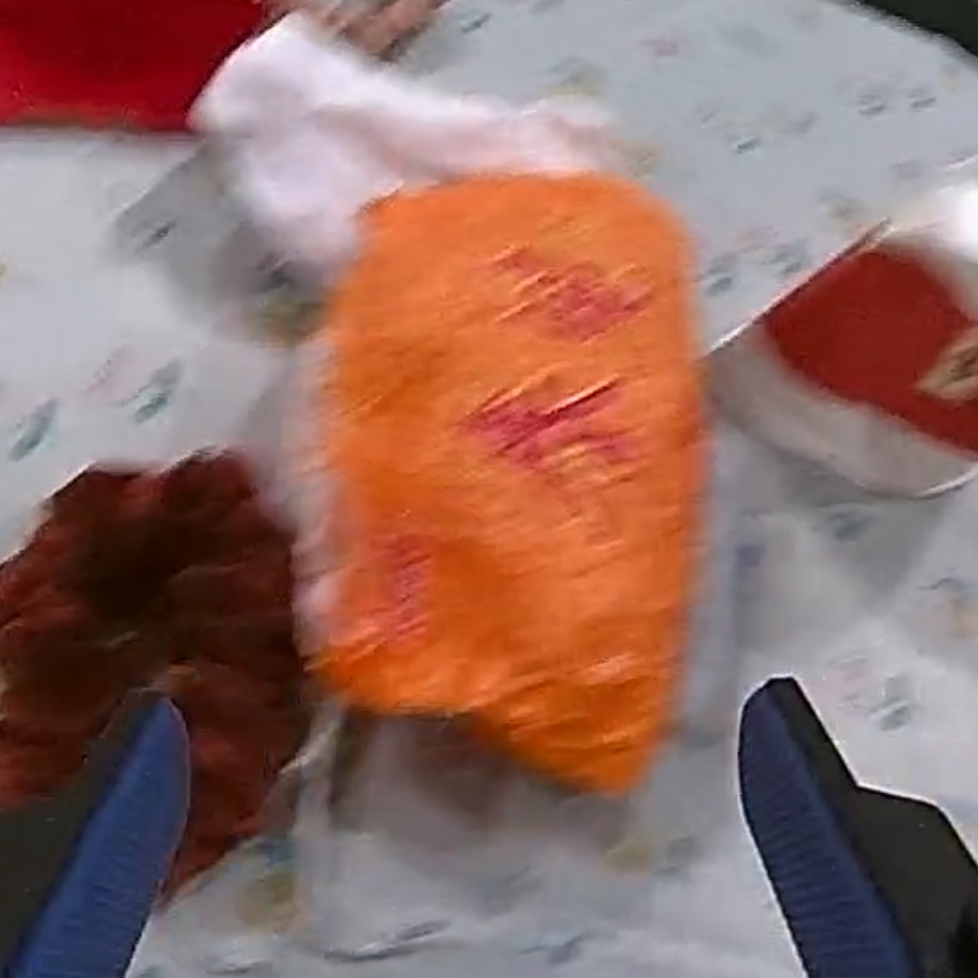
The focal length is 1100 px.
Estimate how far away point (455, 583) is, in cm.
19.7
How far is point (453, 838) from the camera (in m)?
0.212
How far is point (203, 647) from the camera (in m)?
0.201
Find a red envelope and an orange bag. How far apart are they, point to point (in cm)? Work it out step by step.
Red envelope: at (72, 40), depth ≈ 28.3 cm
Orange bag: at (506, 385), depth ≈ 21.3 cm
Offset across the image ≈ 15.4 cm
Depth offset = 28.3 − 21.3 = 7.0 cm
Straight-line distance = √(offset across the image² + depth offset²) = √(15.4² + 7.0²) = 16.9 cm
